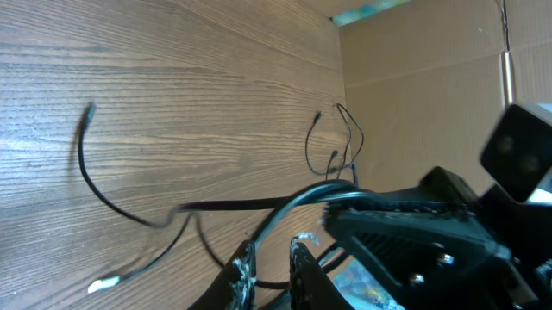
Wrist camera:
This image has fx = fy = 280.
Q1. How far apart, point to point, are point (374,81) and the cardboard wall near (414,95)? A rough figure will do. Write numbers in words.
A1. thirteen centimetres

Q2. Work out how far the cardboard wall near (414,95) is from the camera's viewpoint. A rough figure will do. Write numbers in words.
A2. eighty-five centimetres

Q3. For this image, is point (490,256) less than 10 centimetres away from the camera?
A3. nope

